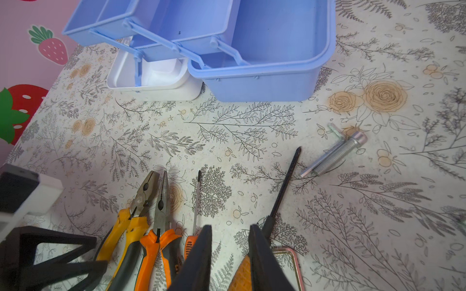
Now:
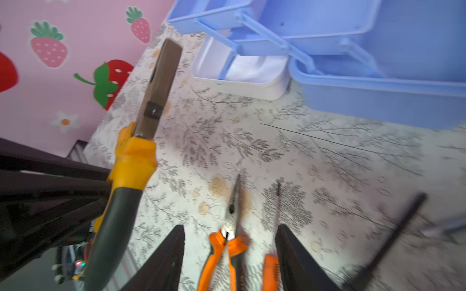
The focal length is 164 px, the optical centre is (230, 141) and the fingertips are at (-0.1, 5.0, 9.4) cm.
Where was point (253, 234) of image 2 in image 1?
[186, 224]
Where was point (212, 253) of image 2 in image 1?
[145, 254]
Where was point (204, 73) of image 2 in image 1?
[122, 84]
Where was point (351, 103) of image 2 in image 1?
[241, 90]
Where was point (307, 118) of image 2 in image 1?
[220, 110]
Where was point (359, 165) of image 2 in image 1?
[259, 138]
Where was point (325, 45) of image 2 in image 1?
[204, 45]
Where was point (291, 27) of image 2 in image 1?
[186, 35]
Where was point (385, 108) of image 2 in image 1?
[262, 90]
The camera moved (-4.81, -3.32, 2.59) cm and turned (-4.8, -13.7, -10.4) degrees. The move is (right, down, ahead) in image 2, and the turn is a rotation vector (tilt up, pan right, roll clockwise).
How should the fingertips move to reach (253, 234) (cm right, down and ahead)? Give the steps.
Match in image 1: (186, 224)
Lens distortion: small
Corrected for the turn = (186, 224) rotated by (4.8, 13.7, 10.4) degrees = (215, 199)
Parallax in x = 215 - 253 = -38 px
Pixels from centre = 215 - 230 = -15 px
Depth = (focal length × move right - pixels from centre × move ahead) / parallax = (164 × (-4.81) - (-15) × 2.59) / (-38) = (-788.84 - (-38.85)) / (-38) = -749.99 / (-38) = 19.7 cm
Right of the camera ≈ 2.8 cm
Down from the camera ≈ 10.5 cm
Offset = (right, down, depth) - fingertips = (2.8, 10.5, 19.7) - (-0.1, 5.0, 9.4) = (2.9, 5.5, 10.3) cm
Between the fingers? no
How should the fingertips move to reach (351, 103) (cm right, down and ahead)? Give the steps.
Match in image 1: (241, 90)
Lens distortion: small
Corrected for the turn = (241, 90) rotated by (4.8, 13.7, 10.4) degrees = (294, 78)
Parallax in x = 294 - 351 = -57 px
Pixels from centre = 294 - 230 = 64 px
Depth = (focal length × move right - pixels from centre × move ahead) / parallax = (164 × (-4.81) - 64 × 2.59) / (-57) = (-788.84 - 165.76) / (-57) = -954.6 / (-57) = 16.7 cm
Right of the camera ≈ 12.4 cm
Down from the camera ≈ -3.7 cm
Offset = (right, down, depth) - fingertips = (12.4, -3.7, 16.7) - (-0.1, 5.0, 9.4) = (12.5, -8.7, 7.3) cm
Between the fingers? no
